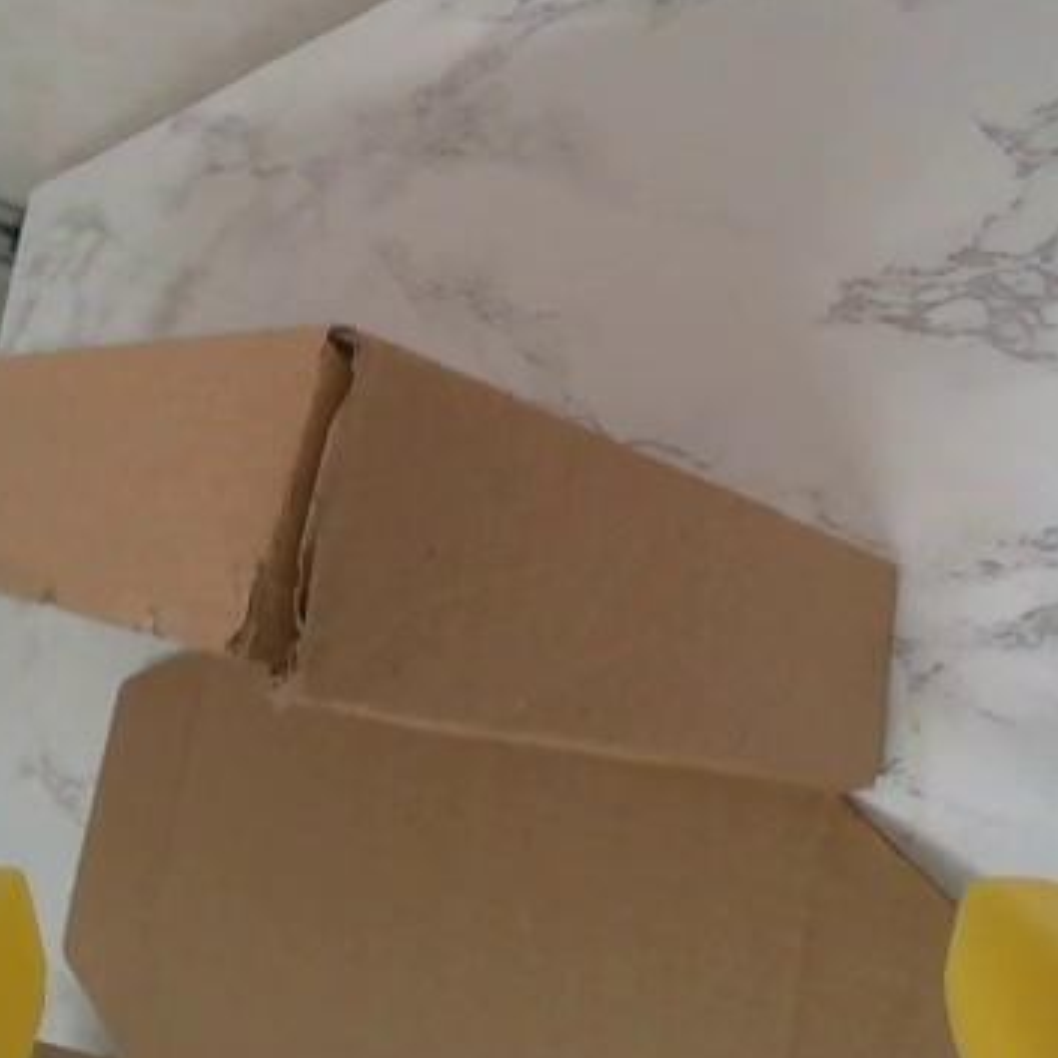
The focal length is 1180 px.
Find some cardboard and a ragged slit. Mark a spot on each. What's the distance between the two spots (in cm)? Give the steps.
Cardboard: pixel (313, 505), depth ≈ 15.4 cm
Ragged slit: pixel (265, 639), depth ≈ 15.1 cm
Difference in the image plane ≈ 1.8 cm
Depth difference = 15.4 − 15.1 = 0.3 cm
Straight-line distance = √(difference in the image plane² + depth difference²) = √(1.8² + 0.3²) = 1.8 cm
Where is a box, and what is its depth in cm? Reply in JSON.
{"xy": [478, 879], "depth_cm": 33.4}
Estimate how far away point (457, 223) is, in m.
0.41
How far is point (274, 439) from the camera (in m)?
0.16
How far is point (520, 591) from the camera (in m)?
0.18
